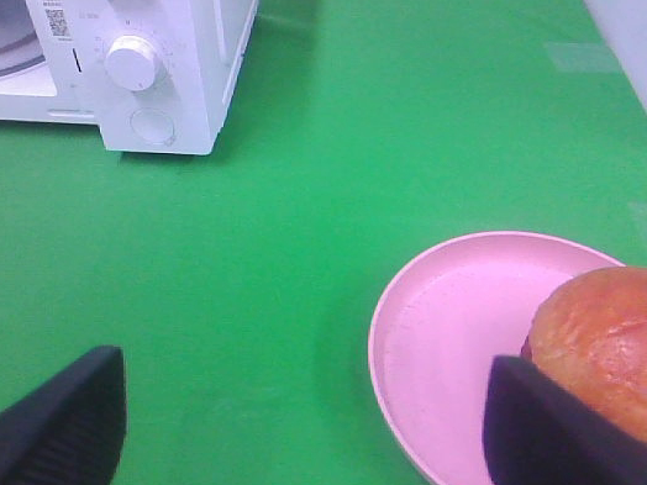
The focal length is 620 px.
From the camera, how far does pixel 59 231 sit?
46.9cm

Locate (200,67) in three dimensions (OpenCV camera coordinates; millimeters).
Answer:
(-92, -131, 459)

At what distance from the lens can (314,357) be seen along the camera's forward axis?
0.40 m

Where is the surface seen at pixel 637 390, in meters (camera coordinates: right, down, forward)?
(0.141, 0.066, 0.283)

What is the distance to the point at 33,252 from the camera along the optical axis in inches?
17.91

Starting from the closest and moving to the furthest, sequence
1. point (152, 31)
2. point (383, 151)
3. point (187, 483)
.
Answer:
point (187, 483)
point (152, 31)
point (383, 151)

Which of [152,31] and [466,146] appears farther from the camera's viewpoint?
[466,146]

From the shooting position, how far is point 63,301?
42.7cm

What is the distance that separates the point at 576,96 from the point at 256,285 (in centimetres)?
36.3

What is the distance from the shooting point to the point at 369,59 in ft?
2.06

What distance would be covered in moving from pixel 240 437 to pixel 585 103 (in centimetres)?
43.8

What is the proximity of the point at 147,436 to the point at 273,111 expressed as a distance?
318 mm

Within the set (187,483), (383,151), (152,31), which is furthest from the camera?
(383,151)

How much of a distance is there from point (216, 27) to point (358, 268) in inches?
8.93

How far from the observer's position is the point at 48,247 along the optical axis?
1.505 ft

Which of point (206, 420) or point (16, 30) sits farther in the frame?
point (16, 30)

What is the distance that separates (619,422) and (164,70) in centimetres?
36.9

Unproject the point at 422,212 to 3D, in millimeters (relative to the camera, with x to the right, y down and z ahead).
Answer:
(78, -23, 486)

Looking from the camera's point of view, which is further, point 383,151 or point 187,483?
point 383,151

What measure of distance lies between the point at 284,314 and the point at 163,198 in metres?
0.15

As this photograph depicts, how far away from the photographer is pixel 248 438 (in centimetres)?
36.5

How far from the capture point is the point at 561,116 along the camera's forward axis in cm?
56.8

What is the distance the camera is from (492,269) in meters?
0.44
